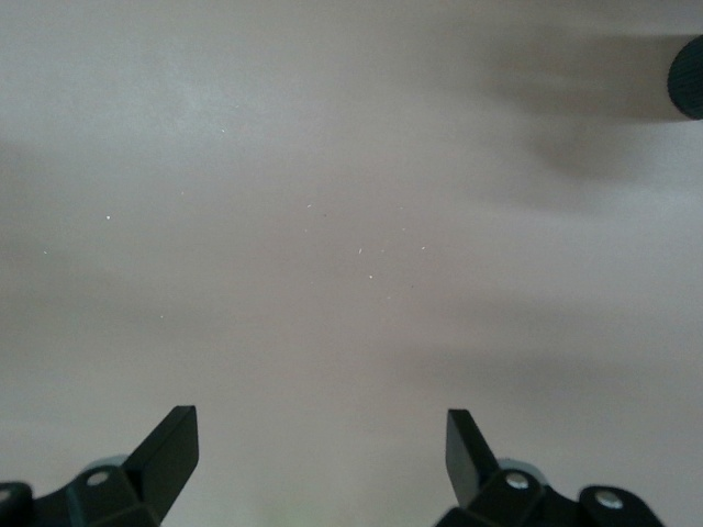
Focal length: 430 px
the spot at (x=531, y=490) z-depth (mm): 101
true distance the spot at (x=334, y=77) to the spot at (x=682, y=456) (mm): 700
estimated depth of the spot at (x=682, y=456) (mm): 592
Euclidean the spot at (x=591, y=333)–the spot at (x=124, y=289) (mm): 633
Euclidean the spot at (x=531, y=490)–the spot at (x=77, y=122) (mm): 635
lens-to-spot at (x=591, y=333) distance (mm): 565
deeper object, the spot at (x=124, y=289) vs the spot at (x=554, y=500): spot at (x=124, y=289)
